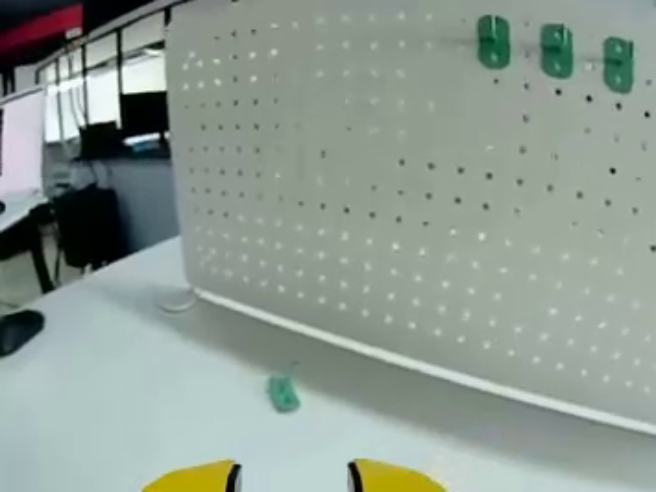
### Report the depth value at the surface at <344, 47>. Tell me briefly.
Relative to the camera, the surface at <344, 47> sits at a depth of 31.9cm.

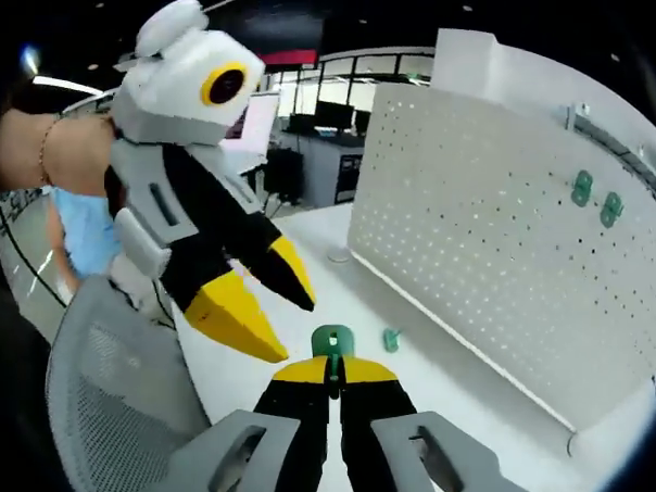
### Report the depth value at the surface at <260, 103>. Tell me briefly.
Relative to the camera, the surface at <260, 103> sits at a depth of 65.5cm.

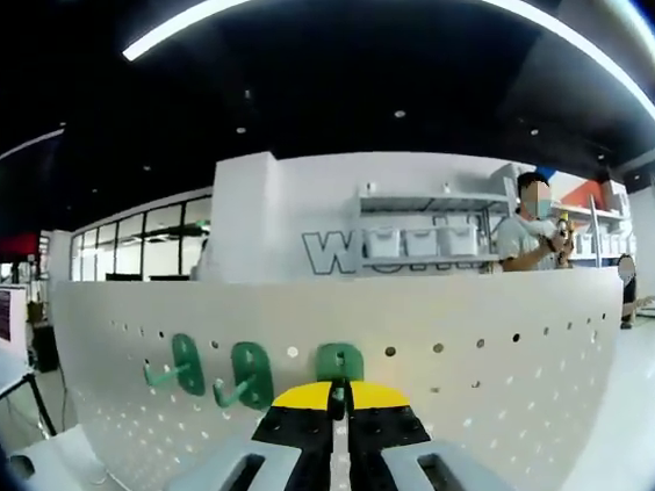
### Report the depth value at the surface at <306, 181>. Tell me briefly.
Relative to the camera, the surface at <306, 181> sits at a depth of 281.0cm.

